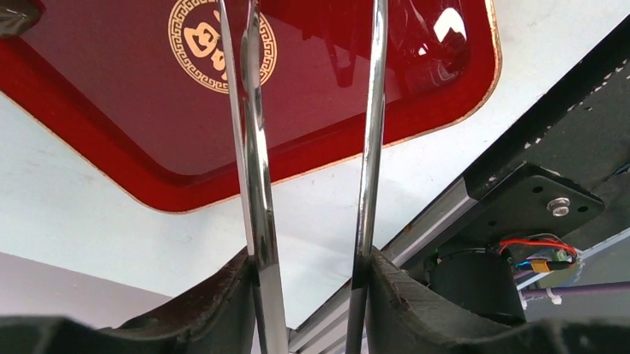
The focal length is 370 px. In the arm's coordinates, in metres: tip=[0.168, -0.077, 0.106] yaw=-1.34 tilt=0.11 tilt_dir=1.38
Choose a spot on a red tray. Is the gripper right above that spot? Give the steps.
Red tray: pixel (342, 103)
Spot straight below the gripper: (328, 110)
Gap right in the picture ≈ 0.008 m
Gap up in the picture ≈ 0.006 m
Picture right, in the arm's axes = (cos(yaw), sin(yaw)) = (cos(-1.34), sin(-1.34)) = (0.229, -0.973)
Picture up, in the arm's axes = (-sin(yaw), cos(yaw)) = (0.973, 0.229)
Move = gap right * picture right + gap up * picture up = 0.008 * (0.229, -0.973) + 0.006 * (0.973, 0.229) = (0.008, -0.006) m
Target = tip + move = (0.168, -0.077) + (0.008, -0.006) = (0.176, -0.083) m
Length of the move = sqrt(0.008^2 + (-0.006)^2) = 0.010 m
Lined up (within 0.02 m)? 0.010 < 0.02, so yes
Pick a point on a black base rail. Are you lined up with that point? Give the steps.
Black base rail: pixel (551, 197)
Spot straight below the gripper: (328, 110)
Gap right in the picture ≈ 0.152 m
Gap up in the picture ≈ -0.056 m
Picture right, in the arm's axes = (cos(yaw), sin(yaw)) = (cos(-1.34), sin(-1.34)) = (0.229, -0.973)
Picture up, in the arm's axes = (-sin(yaw), cos(yaw)) = (0.973, 0.229)
Move = gap right * picture right + gap up * picture up = 0.152 * (0.229, -0.973) + (-0.056) * (0.973, 0.229) = (-0.020, -0.161) m
Target = tip + move = (0.168, -0.077) + (-0.020, -0.161) = (0.148, -0.238) m
Length of the move = sqrt((-0.020)^2 + (-0.161)^2) = 0.162 m
Lined up (within 0.02 m)? 0.162 >= 0.02, so no
